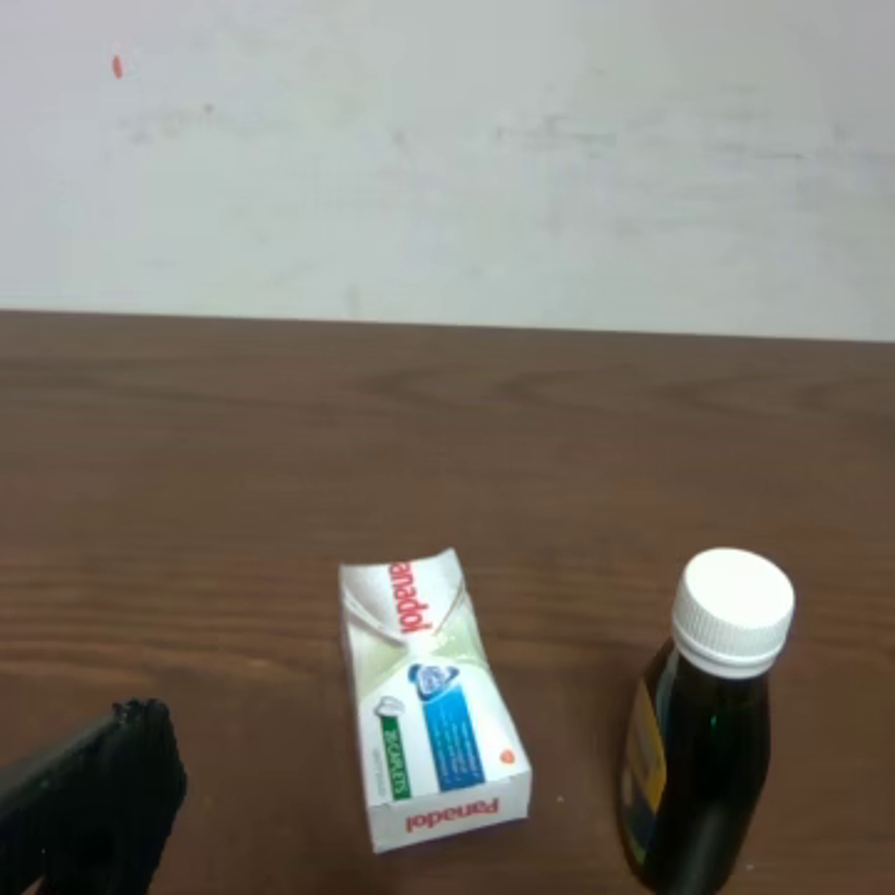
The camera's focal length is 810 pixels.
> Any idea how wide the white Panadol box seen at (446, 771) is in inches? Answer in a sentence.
For the white Panadol box seen at (446, 771), the width is 1.8in.
